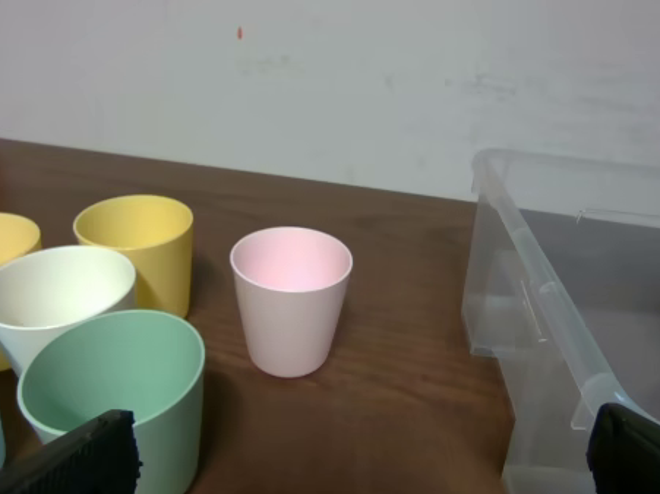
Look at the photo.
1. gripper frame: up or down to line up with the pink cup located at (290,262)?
down
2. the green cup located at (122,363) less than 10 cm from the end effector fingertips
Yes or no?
no
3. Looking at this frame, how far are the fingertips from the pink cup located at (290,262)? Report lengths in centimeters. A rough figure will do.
~25 cm
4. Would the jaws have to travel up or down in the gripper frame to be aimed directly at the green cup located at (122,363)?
down
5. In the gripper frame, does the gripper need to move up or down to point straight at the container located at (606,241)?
down
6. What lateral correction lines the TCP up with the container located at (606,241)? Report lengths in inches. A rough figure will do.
right: 8 in
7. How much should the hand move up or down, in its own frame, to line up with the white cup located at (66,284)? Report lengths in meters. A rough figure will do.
down: 0.07 m
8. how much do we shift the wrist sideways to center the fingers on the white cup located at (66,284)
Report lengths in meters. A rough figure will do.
left: 0.18 m
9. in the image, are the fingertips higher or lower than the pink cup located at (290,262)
lower
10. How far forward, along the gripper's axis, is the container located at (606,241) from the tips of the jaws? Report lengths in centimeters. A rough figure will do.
~29 cm
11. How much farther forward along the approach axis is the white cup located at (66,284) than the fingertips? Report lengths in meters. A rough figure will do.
~0.18 m
